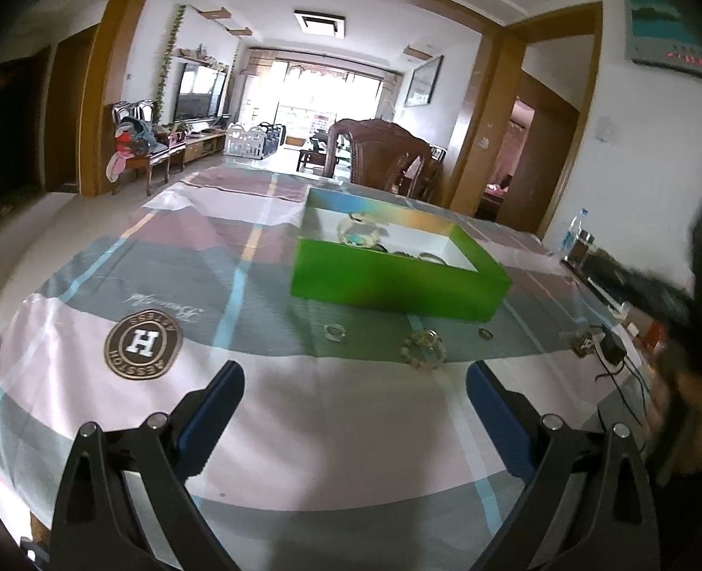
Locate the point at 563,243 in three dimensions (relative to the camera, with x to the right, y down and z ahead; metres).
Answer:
(0.886, -0.172, 0.924)

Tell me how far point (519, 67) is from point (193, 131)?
4.304 metres

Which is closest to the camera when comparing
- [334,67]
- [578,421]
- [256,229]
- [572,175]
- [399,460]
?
[399,460]

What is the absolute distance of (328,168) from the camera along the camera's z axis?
108.8 cm

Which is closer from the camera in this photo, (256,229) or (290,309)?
(290,309)

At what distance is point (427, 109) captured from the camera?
3.278 metres

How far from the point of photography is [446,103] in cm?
268.9

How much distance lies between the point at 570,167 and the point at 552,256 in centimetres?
69.1

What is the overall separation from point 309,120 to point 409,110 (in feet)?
7.109

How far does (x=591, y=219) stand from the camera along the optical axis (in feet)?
2.797

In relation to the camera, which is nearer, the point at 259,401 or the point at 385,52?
the point at 259,401

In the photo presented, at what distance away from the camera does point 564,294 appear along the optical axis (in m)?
0.564

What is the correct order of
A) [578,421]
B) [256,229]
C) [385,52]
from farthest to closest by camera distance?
1. [385,52]
2. [256,229]
3. [578,421]

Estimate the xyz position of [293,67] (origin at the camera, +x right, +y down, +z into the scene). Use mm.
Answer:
(-1187, -4450, 4406)

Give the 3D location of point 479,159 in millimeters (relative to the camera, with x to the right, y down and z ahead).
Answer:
(1113, -1088, 2094)

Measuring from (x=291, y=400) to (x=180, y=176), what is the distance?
11.942 ft

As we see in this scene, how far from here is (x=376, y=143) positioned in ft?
3.480

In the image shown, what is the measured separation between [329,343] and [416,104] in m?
4.617

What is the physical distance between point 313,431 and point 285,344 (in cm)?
8.8

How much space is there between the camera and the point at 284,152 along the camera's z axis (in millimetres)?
4964

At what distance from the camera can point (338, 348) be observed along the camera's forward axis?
10.28 inches

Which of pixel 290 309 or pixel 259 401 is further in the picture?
pixel 290 309

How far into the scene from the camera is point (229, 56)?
362.2cm
